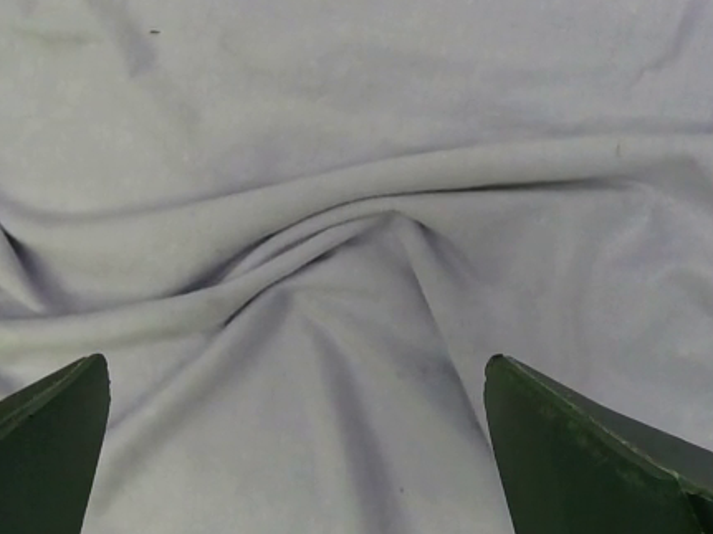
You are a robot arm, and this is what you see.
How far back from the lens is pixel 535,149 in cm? 22.3 cm
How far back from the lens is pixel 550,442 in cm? 11.3 cm
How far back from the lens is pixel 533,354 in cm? 23.0 cm
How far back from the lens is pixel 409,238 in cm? 23.3 cm
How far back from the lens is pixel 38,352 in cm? 26.0 cm
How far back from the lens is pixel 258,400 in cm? 24.8 cm
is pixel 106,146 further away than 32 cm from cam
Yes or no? No
